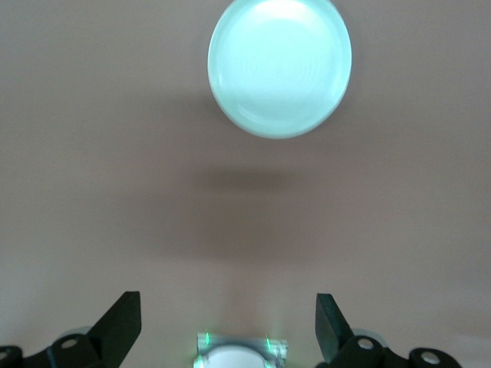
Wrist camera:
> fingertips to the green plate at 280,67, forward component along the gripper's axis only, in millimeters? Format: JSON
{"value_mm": 247}
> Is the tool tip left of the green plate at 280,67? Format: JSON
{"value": true}
